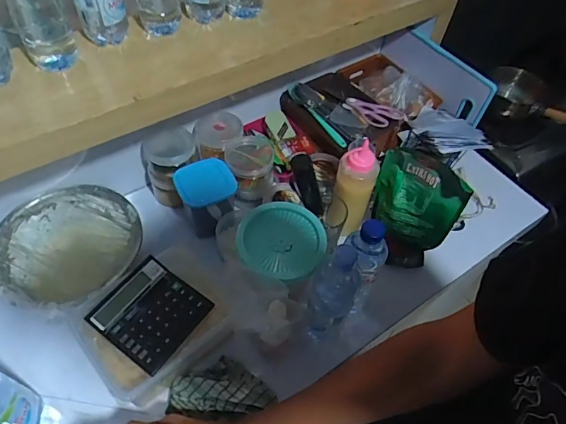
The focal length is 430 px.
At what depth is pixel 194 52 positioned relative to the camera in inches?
26.32

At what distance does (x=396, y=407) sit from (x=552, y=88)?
127.9cm

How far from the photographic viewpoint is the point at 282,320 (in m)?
0.578

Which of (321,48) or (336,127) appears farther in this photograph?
(336,127)

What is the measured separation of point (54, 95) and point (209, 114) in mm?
302

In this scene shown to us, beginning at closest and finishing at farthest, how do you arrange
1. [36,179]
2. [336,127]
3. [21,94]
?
[21,94], [36,179], [336,127]

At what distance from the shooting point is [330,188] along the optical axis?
2.651 ft

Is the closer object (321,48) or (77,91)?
(77,91)

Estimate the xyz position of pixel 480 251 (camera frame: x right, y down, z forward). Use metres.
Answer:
(0.401, 0.080, 0.871)

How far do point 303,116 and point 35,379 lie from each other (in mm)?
669

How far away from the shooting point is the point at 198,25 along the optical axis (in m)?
0.696

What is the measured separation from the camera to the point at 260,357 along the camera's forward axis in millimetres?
677

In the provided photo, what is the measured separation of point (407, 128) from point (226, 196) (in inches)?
16.49

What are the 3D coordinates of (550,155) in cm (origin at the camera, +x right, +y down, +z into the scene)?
(73.3, -15.6, 117.7)

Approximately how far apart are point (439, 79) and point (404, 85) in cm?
7.6

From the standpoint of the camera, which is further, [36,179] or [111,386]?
[36,179]

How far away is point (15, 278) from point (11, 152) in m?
0.220

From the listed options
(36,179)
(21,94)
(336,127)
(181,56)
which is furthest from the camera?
(336,127)

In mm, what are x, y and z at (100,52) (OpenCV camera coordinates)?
(-275, -240, 646)

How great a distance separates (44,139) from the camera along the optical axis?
0.563 metres

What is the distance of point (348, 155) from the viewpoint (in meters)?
0.686

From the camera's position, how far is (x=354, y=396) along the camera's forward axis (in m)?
0.464

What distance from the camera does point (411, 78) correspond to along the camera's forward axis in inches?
37.06
